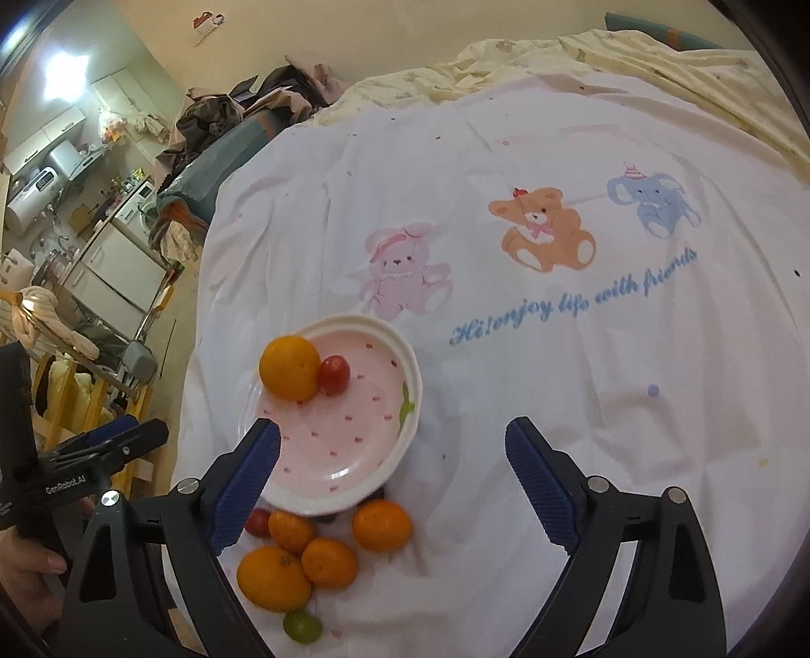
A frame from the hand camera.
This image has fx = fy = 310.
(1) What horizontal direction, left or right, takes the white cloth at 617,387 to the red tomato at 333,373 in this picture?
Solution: left
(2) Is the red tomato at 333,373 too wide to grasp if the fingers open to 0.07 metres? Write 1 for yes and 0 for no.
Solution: 0
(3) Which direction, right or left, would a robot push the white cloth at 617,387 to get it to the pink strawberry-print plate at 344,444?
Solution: left
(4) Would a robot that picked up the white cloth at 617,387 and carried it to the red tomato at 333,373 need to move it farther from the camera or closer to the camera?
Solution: farther
